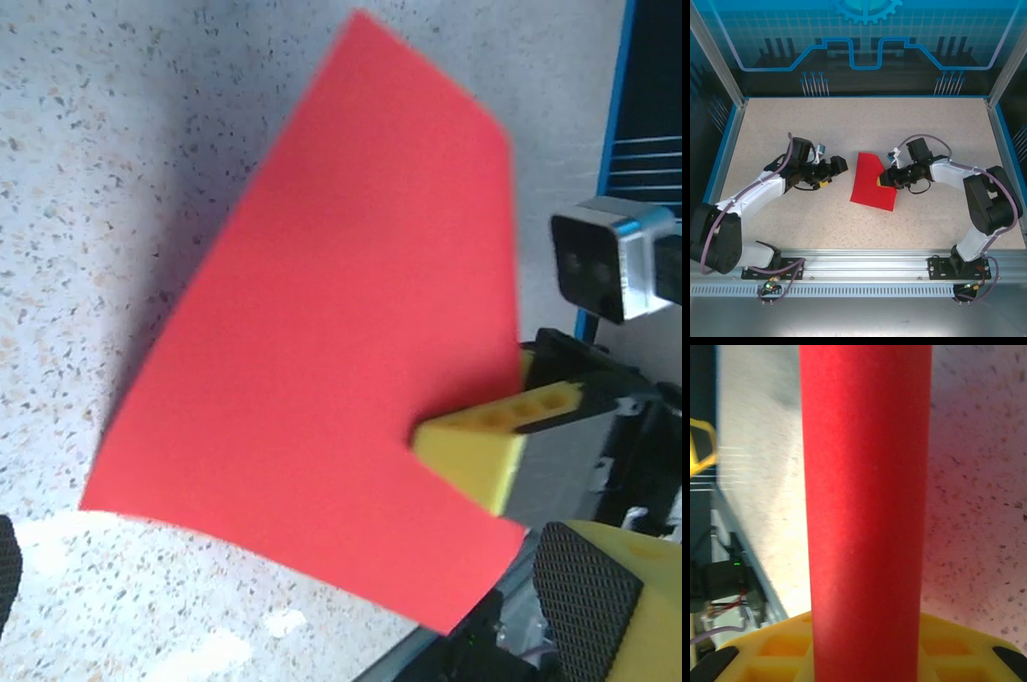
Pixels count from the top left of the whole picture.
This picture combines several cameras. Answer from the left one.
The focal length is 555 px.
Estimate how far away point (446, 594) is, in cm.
24.9
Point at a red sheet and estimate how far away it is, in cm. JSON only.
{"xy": [326, 355], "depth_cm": 19.6}
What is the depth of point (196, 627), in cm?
25.4
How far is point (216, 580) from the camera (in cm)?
25.8
